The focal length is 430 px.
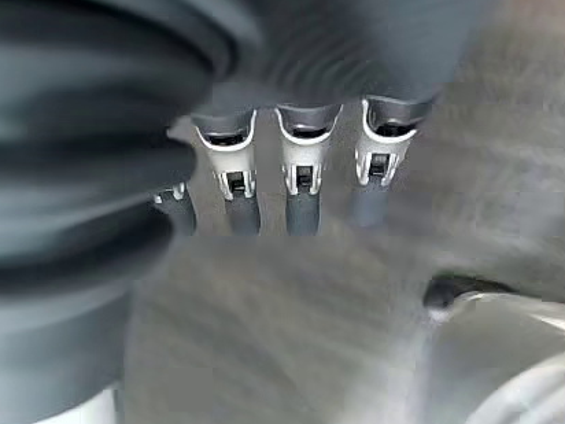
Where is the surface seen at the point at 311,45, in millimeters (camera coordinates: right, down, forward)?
(5, -29, 83)

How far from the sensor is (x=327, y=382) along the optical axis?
636 mm

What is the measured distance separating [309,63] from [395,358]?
1.916 ft

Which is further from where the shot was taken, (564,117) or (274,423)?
(274,423)

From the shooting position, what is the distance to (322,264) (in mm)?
631

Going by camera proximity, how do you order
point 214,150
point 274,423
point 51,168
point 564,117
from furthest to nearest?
point 274,423 > point 564,117 > point 214,150 > point 51,168

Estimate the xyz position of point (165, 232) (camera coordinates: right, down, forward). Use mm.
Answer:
(-17, 3, 62)

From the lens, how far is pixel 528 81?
53.8 centimetres

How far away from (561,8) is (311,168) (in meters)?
0.509

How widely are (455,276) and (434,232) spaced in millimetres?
65

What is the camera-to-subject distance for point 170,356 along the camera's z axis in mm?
748

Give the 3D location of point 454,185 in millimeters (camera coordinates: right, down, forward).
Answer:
(219, -31, 566)

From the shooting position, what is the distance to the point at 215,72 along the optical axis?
0.220 ft

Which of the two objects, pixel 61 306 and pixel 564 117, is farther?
pixel 564 117

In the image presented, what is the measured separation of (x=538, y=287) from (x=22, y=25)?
609 millimetres

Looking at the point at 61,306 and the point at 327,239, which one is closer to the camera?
the point at 61,306

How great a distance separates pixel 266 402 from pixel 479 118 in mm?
516

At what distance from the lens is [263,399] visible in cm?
67.6

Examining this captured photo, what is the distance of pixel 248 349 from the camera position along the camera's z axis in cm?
68.2

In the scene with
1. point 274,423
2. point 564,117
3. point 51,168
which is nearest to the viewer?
point 51,168

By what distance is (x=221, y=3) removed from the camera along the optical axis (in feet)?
0.179

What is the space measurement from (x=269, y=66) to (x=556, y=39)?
568 mm

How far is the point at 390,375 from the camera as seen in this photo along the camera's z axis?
0.599 meters
